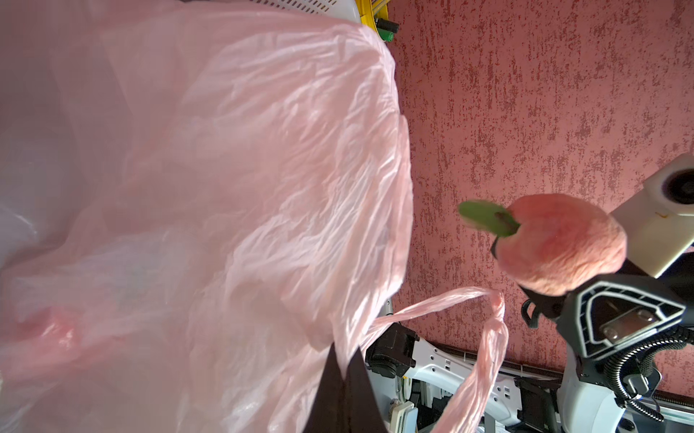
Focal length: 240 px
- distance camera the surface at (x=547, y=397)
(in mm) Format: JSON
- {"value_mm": 375}
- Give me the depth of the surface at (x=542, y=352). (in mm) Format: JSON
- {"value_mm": 671}
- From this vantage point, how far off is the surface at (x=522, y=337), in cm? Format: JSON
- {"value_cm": 68.6}
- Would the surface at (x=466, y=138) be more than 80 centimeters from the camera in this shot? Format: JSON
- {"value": false}
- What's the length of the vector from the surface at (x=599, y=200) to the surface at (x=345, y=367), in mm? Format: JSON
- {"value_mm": 731}
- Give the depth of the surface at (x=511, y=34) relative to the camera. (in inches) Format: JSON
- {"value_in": 21.0}
